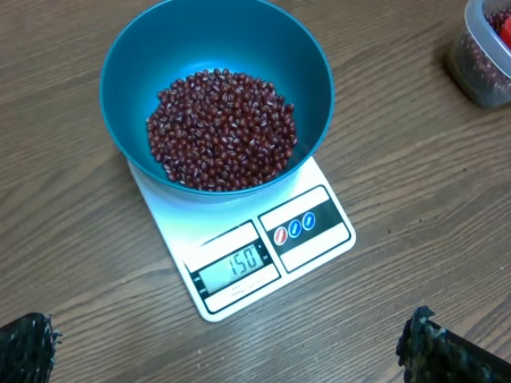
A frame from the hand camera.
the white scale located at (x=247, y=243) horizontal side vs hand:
right
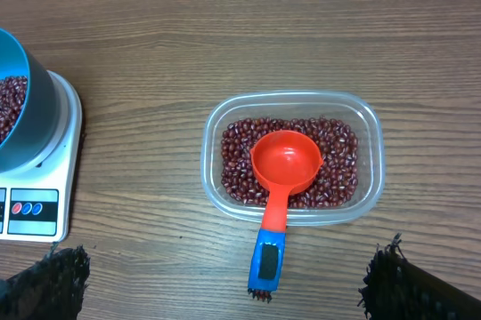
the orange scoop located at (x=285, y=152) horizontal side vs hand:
right
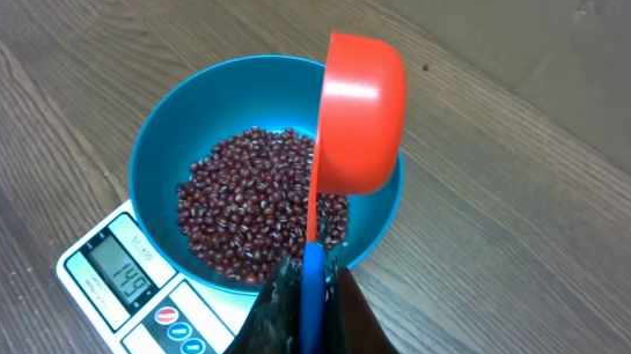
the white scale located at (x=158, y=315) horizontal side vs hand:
left
